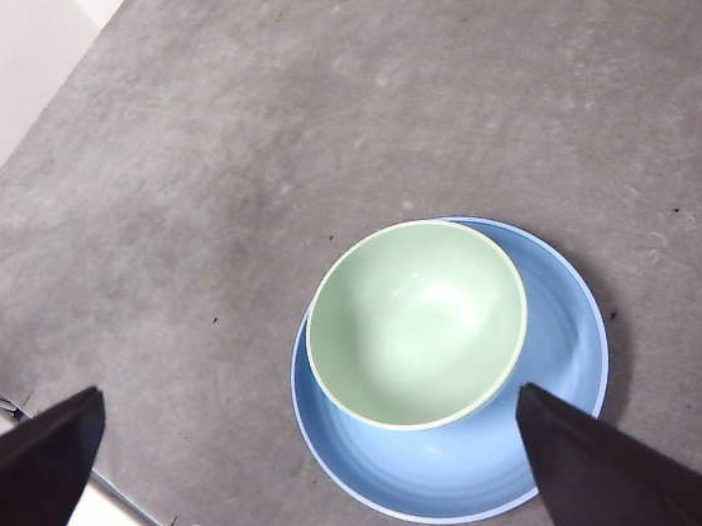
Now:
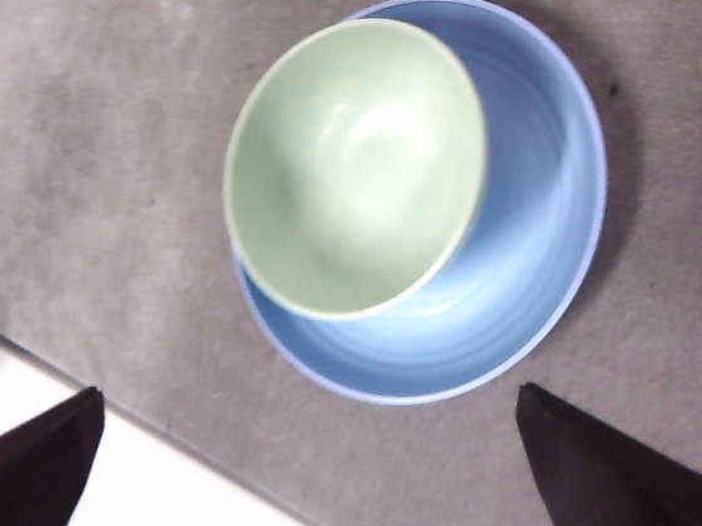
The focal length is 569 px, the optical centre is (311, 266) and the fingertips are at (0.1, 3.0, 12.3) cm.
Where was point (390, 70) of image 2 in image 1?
[453, 261]
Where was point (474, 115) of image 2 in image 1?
[519, 305]
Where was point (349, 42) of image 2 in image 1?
[429, 234]
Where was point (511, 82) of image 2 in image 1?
[539, 293]
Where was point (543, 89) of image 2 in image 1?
[563, 301]
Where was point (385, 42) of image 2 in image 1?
[459, 241]
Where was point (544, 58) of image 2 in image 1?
[567, 279]
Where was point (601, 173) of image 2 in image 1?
[604, 369]
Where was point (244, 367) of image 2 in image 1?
[267, 477]
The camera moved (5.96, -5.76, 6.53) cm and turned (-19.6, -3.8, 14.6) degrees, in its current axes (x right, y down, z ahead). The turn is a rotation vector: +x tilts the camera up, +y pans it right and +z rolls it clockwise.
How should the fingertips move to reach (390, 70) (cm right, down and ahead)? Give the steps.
Same point in image 1: (453, 261)
Lens distortion: small
With the camera's turn undone = (453, 261) rotated by (19.6, 3.8, -14.6) degrees = (474, 12)
Parallax in x = 474 - 390 = 84 px
Pixels from centre = 474 - 311 = 163 px
Depth = (focal length * move right - pixels from centre * move ahead) / parallax = (569 * 5.96 - 163 * 6.53) / 84 = (3391.24 - 1064.39) / 84 = 2326.85 / 84 = 27.7 cm
Right of the camera = (x - centre x) * depth / focal length = (390 - 311) * 27.7 / 569 = 3.8 cm
Down from the camera = (y - centre y) * depth / focal length = (70 - 266) * 27.7 / 569 = -9.5 cm
Offset = (right, down, depth) - fingertips = (3.8, -9.5, 27.7) - (0.1, 3.0, 12.3) = (3.7, -12.5, 15.4) cm
Is that point where the fingertips would close? no
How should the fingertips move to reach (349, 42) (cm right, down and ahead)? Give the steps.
Same point in image 1: (429, 234)
Lens distortion: small
With the camera's turn undone = (429, 234) rotated by (19.6, 3.8, -14.6) degrees = (442, -12)
Parallax in x = 442 - 349 = 93 px
Pixels from centre = 442 - 311 = 131 px
Depth = (focal length * move right - pixels from centre * move ahead) / parallax = (569 * 5.96 - 131 * 6.53) / 93 = (3391.24 - 855.43) / 93 = 2535.81 / 93 = 27.3 cm
Right of the camera = (x - centre x) * depth / focal length = (349 - 311) * 27.3 / 569 = 1.8 cm
Down from the camera = (y - centre y) * depth / focal length = (42 - 266) * 27.3 / 569 = -10.7 cm
Offset = (right, down, depth) - fingertips = (1.8, -10.7, 27.3) - (0.1, 3.0, 12.3) = (1.7, -13.7, 15.0) cm
Is that point where the fingertips would close? no
